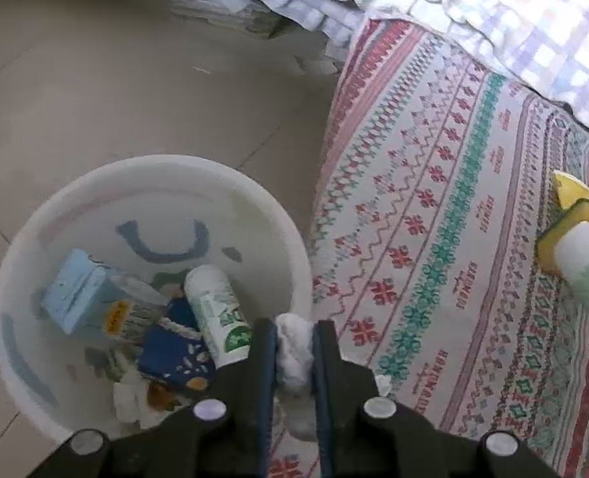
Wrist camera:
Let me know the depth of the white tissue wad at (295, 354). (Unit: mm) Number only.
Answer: 114
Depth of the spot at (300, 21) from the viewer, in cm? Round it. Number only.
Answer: 51
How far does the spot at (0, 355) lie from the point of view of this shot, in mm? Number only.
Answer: 163
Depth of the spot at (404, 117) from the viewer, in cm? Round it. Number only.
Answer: 30
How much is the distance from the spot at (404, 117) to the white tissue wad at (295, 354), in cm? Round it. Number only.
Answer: 25
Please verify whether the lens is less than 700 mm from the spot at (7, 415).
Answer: yes
